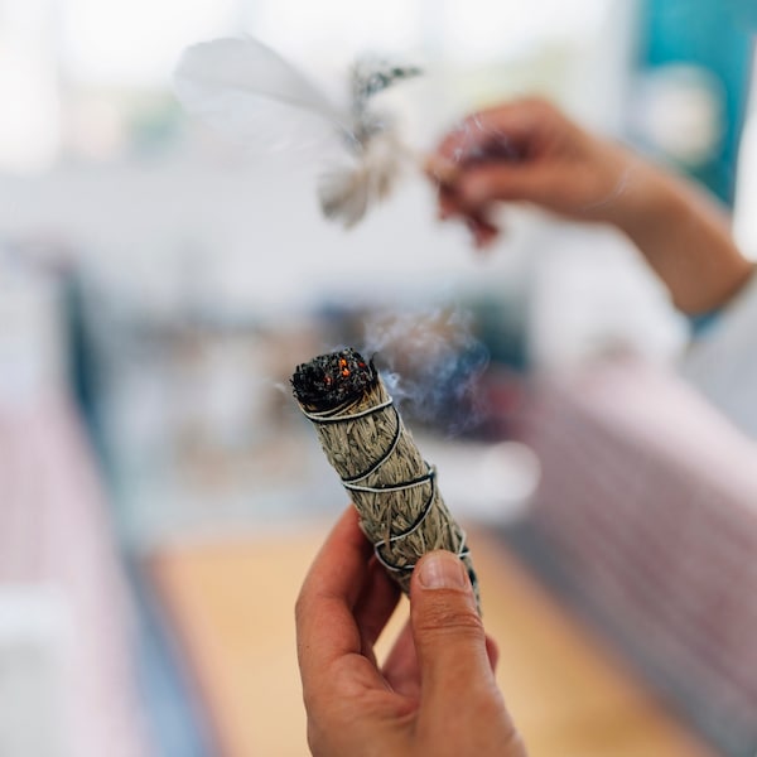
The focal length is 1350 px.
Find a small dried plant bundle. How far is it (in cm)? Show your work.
Pixel: (377, 462)
Opposite edges: (319, 356), (476, 593)
Apparent size = sqrt((476 - 319)**2 + (593 - 356)**2) = 284 px
True size ~ 11.2 cm
Distance = focal length * true size / apparent size = 1350 * 11.2 / 284 = 53.2 cm
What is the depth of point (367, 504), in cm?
54.3
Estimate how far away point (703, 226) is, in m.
0.79
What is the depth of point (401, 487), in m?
0.54
